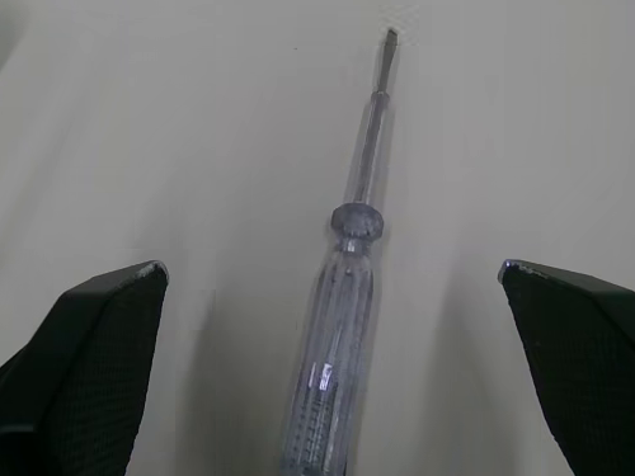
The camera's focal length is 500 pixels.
Operator: What's the depth to the screwdriver at (335,354)? Report lengths in m.
Robot: 0.111 m.
Operator: In the actual world, point (300,451) is how far from the screwdriver at (335,354)? Report lengths in m.
Robot: 0.021 m.
Operator: Given point (71,127) and point (240,386), return the one farther from the camera.
Robot: Point (71,127).
